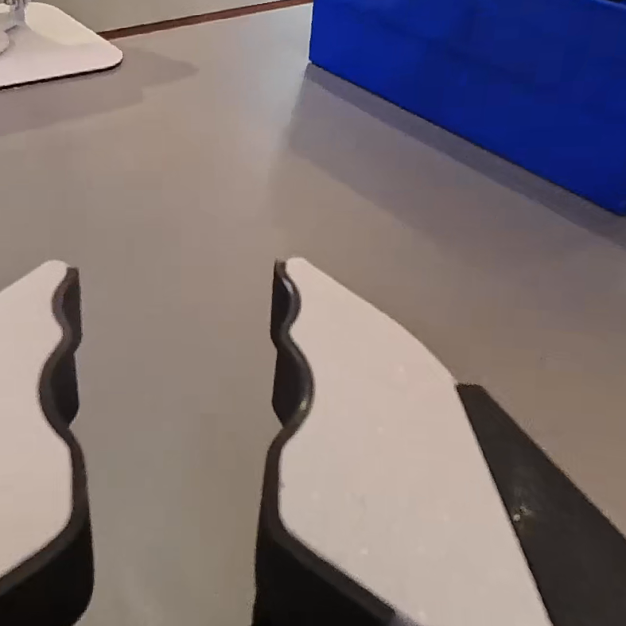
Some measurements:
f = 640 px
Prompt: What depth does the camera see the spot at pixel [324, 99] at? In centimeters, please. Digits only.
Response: 47.6

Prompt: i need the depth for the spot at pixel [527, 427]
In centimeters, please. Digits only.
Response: 26.4

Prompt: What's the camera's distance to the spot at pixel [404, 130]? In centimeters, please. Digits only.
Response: 45.6

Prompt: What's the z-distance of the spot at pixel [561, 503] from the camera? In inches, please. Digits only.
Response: 3.2

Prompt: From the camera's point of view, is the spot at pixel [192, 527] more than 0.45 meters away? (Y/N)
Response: N

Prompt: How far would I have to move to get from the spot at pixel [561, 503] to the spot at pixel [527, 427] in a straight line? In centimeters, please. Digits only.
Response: 19.0

